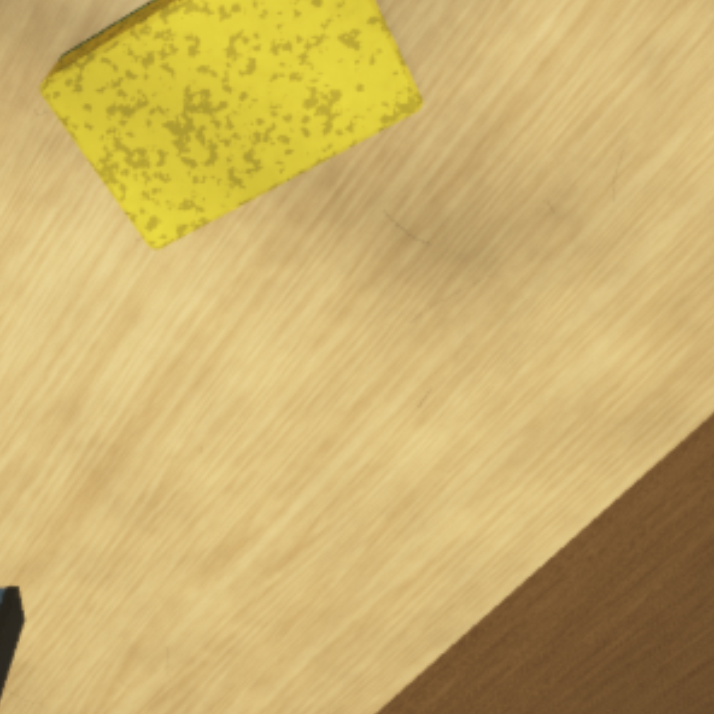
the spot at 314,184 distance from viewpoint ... 34 centimeters
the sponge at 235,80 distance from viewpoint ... 27 centimeters
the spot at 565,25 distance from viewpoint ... 32 centimeters
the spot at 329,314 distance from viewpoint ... 37 centimeters
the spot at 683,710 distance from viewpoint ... 220 centimeters
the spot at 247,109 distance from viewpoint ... 28 centimeters
